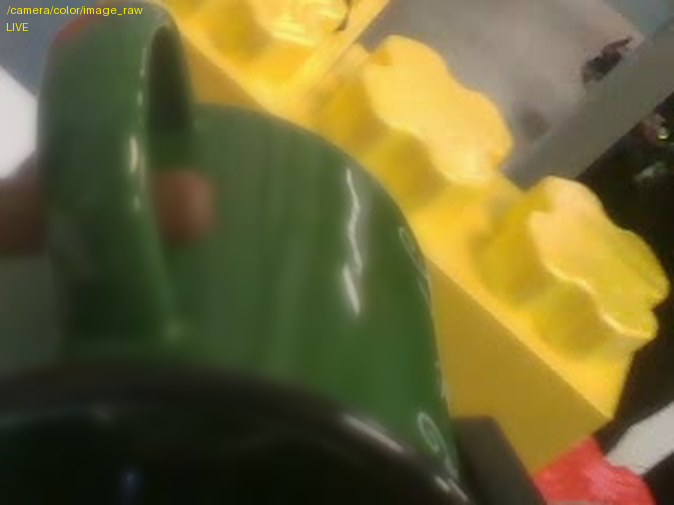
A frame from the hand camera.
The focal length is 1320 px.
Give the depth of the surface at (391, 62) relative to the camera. 93.9 cm
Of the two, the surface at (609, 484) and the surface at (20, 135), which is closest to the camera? the surface at (20, 135)
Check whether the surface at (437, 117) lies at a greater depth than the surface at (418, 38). no
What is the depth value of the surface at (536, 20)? 239.5 cm
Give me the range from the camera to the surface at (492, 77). 217.5 cm
